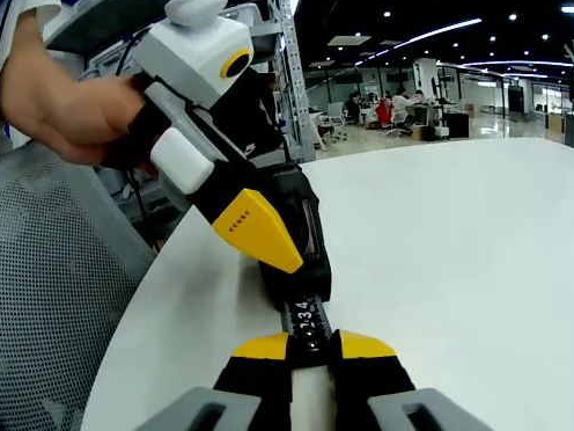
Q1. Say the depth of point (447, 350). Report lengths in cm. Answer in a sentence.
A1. Its depth is about 9.4 centimeters.

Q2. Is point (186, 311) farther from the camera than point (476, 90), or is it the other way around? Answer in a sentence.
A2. Point (476, 90) sits farther back.

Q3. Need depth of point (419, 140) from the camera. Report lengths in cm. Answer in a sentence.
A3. Point (419, 140) sits about 371.0 centimeters away.

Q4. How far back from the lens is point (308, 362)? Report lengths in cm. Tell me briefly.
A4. Estimated at 10.8 centimeters.

